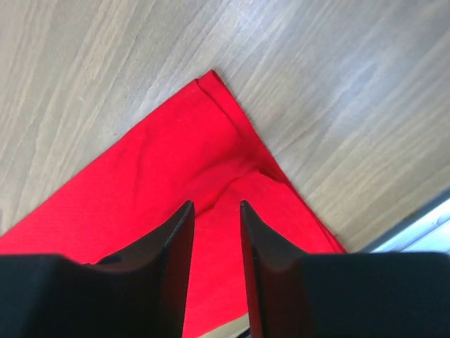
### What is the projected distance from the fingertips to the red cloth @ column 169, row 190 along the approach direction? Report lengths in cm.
About 8.2cm

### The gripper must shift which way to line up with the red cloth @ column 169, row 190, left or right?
Left

